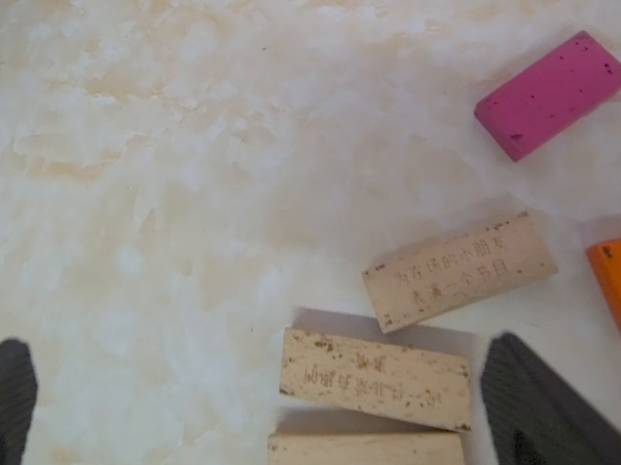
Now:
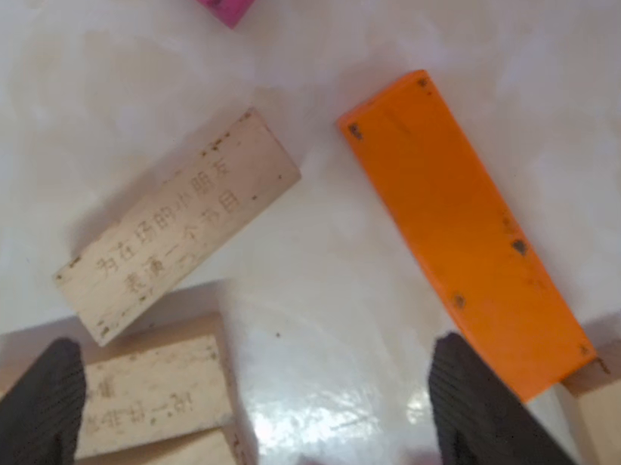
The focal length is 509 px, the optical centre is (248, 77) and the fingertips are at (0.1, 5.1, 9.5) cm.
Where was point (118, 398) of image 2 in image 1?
[386, 375]
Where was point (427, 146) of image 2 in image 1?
out of view
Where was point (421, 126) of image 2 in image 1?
out of view
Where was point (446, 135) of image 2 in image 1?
out of view
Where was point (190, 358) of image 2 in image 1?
[447, 368]
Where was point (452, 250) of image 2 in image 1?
out of view
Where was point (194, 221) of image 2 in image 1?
[471, 271]
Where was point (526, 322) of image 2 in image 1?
out of view
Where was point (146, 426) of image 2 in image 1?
[402, 406]
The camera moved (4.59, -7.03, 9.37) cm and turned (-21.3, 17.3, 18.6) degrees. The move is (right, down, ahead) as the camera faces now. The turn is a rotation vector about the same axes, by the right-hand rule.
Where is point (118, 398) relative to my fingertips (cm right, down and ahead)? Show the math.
In image 1: (386, 375)
Lens distortion: small
Without the rotation = (386, 375) rotated by (21.3, -17.3, -18.6) degrees = (269, 126)
Parallax in y = 126 - 398 = -272 px
Pixels from centre = 126 - 77 = 49 px
Depth = (focal length × move down - pixels from centre × move ahead) / parallax = (509 × (-7.03) - 49 × 9.37) / (-272) = (-3578.27 - 459.13) / (-272) = -4037.4 / (-272) = 14.8 cm
Right of the camera ≈ -3.8 cm
Down from the camera ≈ 8.7 cm
From the fingertips = (right, down, depth) - fingertips = (-3.8, 8.7, 14.8) - (0.1, 5.1, 9.5) = (-3.9, 3.6, 5.3) cm
Would the fingertips close on that exact spot? no
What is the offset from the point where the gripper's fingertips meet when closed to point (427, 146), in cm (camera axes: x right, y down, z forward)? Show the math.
In image 1: out of view, so can't triangulate
Depth by eye ≈ 14.4 cm
Right of the camera ≈ 5.1 cm
Down from the camera ≈ 1.8 cm
From the fingertips = (right, down, depth) - fingertips = (5.1, 1.8, 14.4) - (0.1, 5.1, 9.5) = (5.0, -3.3, 4.9) cm
Would the fingertips close on that exact spot? no
